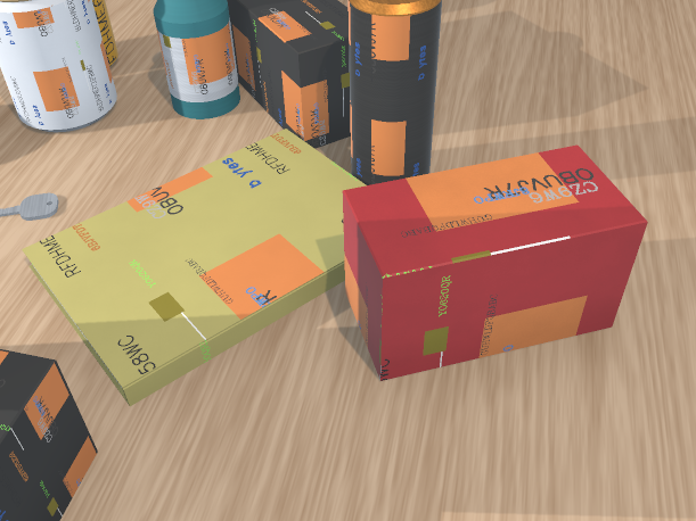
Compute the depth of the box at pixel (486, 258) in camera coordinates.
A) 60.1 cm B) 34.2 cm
B
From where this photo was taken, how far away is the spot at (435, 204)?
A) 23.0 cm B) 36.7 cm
B
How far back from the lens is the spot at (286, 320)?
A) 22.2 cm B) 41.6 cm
B
